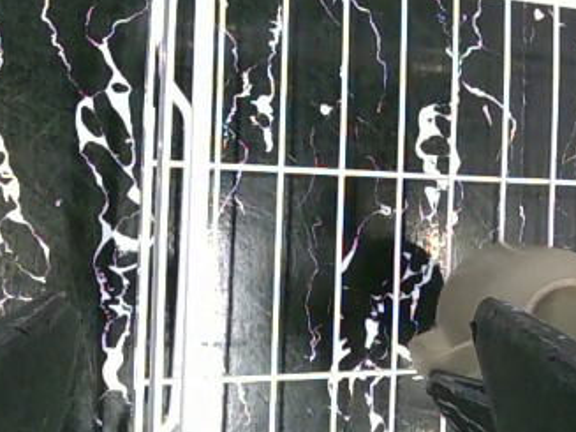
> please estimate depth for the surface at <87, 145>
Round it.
roughly 30 cm
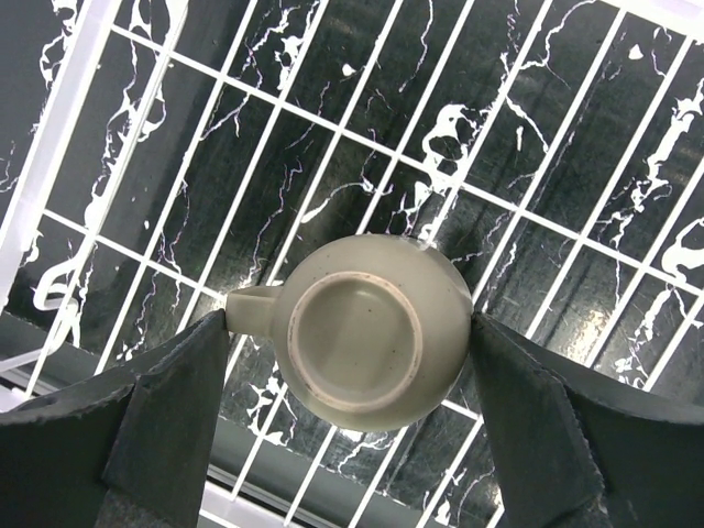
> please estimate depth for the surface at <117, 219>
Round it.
roughly 23 cm
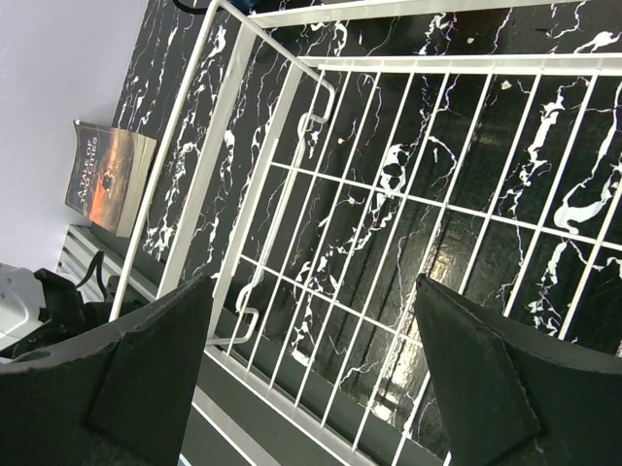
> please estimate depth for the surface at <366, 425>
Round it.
roughly 29 cm
